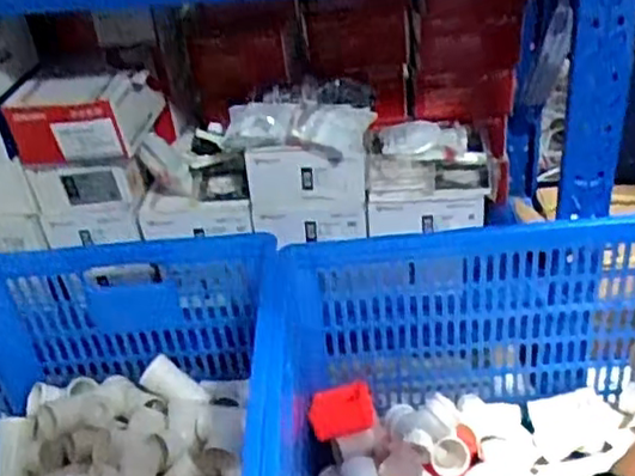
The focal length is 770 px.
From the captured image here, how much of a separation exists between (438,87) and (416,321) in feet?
1.310

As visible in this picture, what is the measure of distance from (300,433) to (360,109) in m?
0.492

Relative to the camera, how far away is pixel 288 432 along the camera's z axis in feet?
3.692

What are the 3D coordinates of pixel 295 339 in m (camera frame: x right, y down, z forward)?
(-0.033, 0.157, 1.197)

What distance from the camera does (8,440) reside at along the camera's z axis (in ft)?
3.593

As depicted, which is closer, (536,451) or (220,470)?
(220,470)

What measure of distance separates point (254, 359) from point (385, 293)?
23.2 cm

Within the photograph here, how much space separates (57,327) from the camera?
1.149 meters

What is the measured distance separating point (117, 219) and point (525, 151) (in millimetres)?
837

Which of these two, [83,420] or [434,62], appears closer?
[83,420]

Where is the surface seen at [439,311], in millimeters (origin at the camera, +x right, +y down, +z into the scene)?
(188, 113, 1185)

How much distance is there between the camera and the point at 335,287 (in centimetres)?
113.9

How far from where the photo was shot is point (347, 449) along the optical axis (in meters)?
1.145

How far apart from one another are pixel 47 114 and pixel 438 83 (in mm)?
619

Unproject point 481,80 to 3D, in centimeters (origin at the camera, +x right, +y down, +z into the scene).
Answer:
(28.4, -27.3, 133.1)

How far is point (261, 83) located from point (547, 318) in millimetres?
572

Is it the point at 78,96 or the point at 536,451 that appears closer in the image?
the point at 78,96

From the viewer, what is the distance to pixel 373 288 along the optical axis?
1144 mm

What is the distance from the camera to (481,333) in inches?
47.50

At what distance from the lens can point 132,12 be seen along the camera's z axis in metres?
1.024

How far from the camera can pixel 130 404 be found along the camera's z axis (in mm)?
1158
